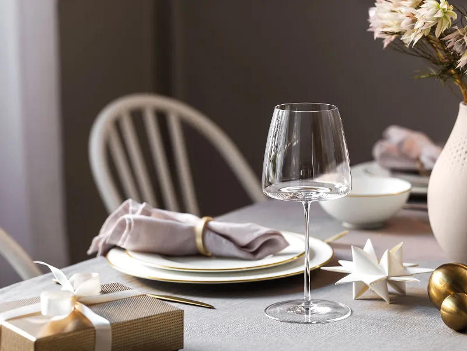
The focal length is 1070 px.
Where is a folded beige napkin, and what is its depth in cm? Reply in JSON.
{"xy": [182, 234], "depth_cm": 128.8}
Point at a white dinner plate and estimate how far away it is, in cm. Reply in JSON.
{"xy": [217, 278], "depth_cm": 119.7}
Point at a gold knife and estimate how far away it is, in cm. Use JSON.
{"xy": [171, 299], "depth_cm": 115.4}
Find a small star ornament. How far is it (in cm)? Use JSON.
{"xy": [378, 271], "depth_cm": 115.7}
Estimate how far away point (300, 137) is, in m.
1.087
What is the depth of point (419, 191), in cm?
170.0
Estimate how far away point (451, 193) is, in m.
1.239
